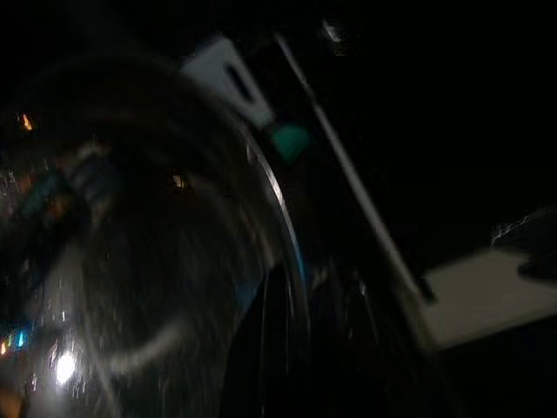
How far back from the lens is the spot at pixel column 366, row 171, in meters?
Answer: Approximately 0.90 m.
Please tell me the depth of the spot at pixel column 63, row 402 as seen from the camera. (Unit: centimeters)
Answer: Its depth is about 16 cm.
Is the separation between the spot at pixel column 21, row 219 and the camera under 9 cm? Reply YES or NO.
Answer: NO
